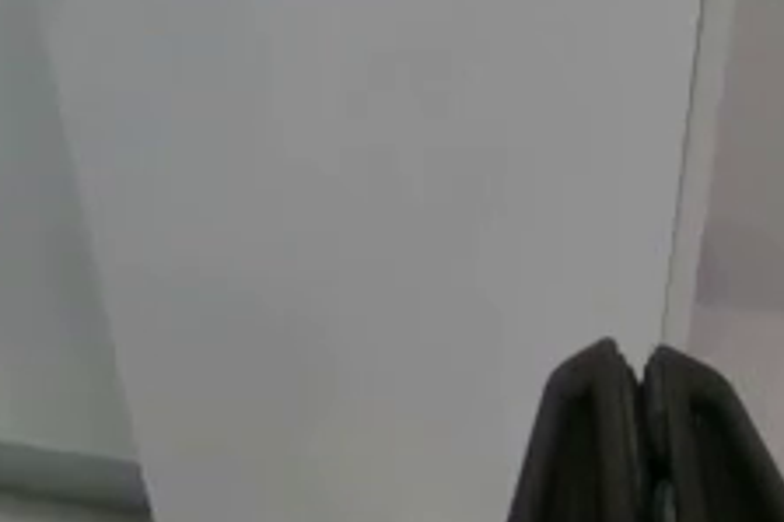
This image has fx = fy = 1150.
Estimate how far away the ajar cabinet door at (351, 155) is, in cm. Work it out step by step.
Physical size ≈ 42.8 cm
Opposite edges: (73, 152), (675, 160)
Size in pixels = √((675 - 73)² + (160 - 152)²) = 602 px
Depth = focal length × physical size / size in pixels = 1150 × 42.8 / 602 = 81.8 cm
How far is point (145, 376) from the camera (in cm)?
92.3
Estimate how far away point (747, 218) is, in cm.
141.1
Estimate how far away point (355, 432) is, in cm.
91.5
